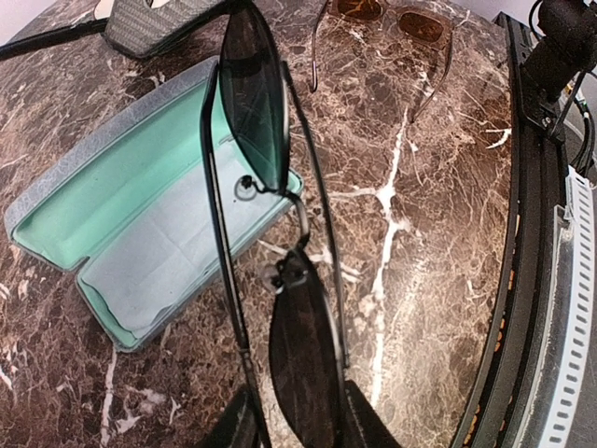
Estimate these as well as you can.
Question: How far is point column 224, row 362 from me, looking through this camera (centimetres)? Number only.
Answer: 18.1

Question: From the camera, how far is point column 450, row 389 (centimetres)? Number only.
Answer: 17.9

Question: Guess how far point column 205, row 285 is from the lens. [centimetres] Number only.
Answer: 19.0

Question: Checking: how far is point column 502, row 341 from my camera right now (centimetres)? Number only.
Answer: 19.3

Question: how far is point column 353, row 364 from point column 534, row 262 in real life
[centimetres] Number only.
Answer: 18.1

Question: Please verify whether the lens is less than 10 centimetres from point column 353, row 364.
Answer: no

